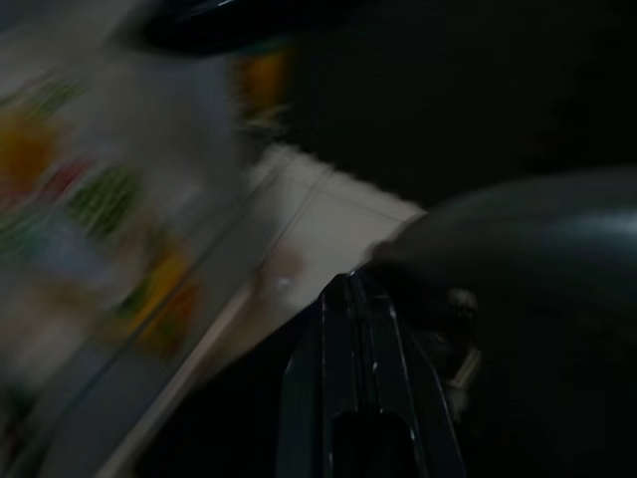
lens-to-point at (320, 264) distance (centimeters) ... 80.7
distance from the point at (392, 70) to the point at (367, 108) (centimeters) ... 9.1
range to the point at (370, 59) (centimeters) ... 83.8
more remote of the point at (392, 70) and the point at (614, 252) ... point at (392, 70)
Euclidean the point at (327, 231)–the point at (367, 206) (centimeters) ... 11.3
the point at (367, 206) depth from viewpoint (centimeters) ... 88.7
